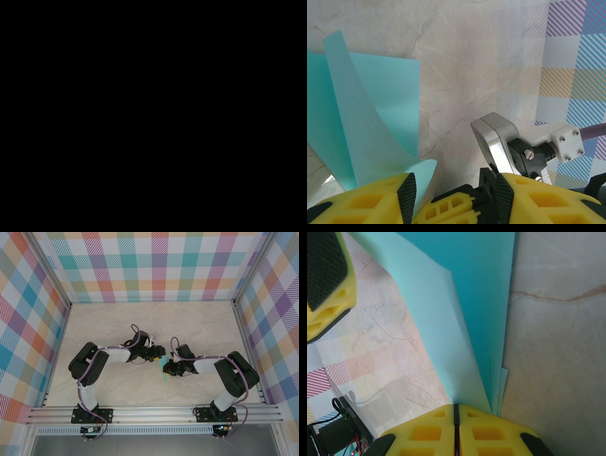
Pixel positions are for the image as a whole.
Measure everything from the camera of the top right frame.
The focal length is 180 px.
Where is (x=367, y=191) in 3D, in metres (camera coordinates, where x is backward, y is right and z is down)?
(-0.070, -0.033, 0.030)

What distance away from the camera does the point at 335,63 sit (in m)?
0.081

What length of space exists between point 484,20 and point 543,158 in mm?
152

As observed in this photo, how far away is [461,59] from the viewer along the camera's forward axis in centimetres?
17.0

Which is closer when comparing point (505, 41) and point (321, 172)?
point (321, 172)

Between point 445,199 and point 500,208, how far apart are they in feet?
0.269

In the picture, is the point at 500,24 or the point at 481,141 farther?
the point at 500,24

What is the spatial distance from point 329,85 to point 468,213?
121mm

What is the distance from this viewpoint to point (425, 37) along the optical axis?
12.9 centimetres

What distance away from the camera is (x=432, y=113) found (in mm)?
149

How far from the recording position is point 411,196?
0.087 meters

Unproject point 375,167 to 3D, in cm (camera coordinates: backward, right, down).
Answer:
(-8.2, -3.5, 2.5)

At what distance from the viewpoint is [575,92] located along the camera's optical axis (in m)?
0.526

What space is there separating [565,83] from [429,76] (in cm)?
52.7

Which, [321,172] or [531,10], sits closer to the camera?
[321,172]

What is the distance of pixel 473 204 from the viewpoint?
14.2 cm

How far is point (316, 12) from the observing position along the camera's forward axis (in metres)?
0.076
